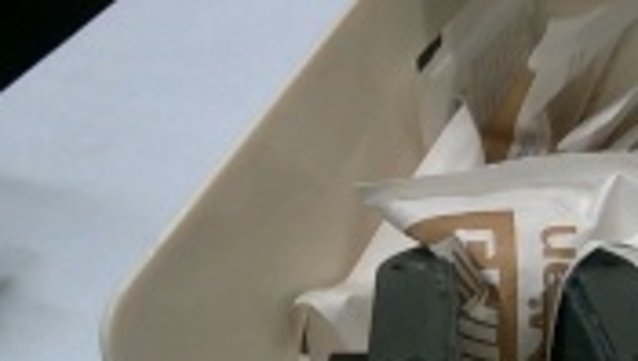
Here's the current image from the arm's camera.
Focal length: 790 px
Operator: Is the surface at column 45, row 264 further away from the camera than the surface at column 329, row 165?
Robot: yes
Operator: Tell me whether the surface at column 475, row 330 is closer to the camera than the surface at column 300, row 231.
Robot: yes
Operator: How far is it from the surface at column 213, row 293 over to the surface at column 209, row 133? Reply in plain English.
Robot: 24 centimeters
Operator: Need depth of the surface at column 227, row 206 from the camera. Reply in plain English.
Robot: Estimated at 13 centimeters.
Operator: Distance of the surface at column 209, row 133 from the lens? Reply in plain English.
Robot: Somewhere near 36 centimeters.
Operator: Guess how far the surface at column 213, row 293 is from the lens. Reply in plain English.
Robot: 13 centimeters.
